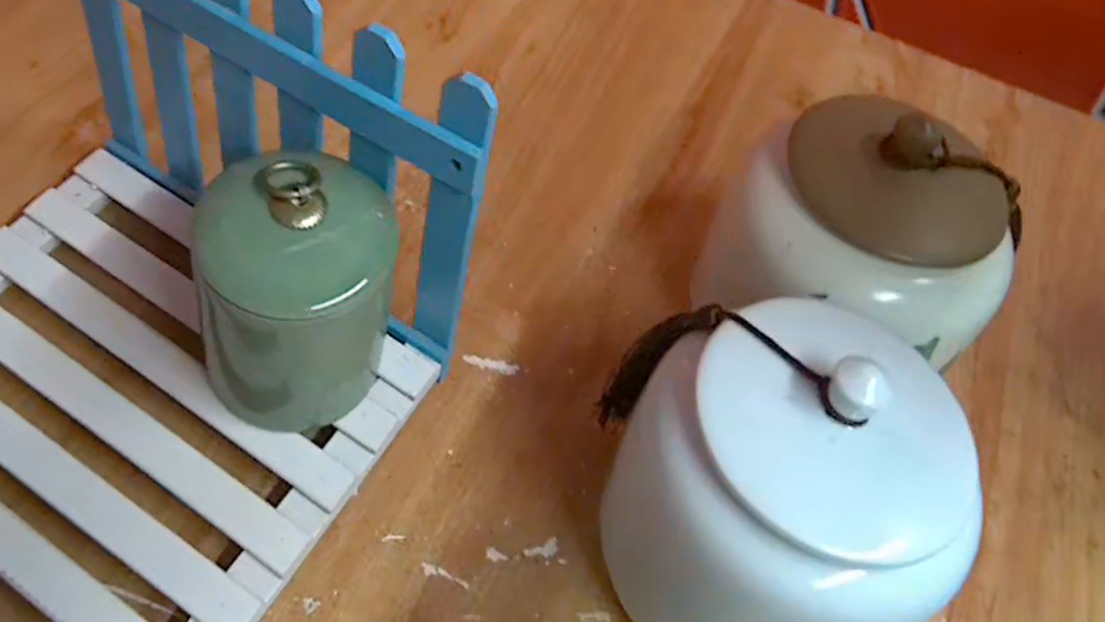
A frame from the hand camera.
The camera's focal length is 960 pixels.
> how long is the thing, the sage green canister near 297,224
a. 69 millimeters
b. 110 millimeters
b
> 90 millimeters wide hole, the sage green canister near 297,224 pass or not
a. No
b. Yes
b
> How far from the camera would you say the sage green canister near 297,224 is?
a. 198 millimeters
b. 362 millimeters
b
